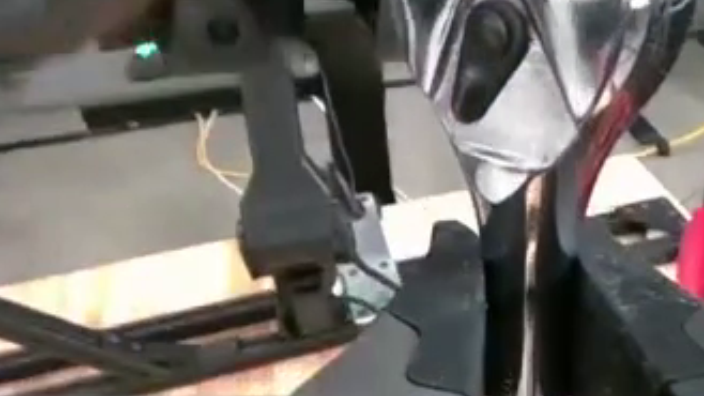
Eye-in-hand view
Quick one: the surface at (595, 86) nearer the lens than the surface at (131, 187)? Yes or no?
yes
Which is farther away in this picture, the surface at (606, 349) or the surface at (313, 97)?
surface at (313, 97)
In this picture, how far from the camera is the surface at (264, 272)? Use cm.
58
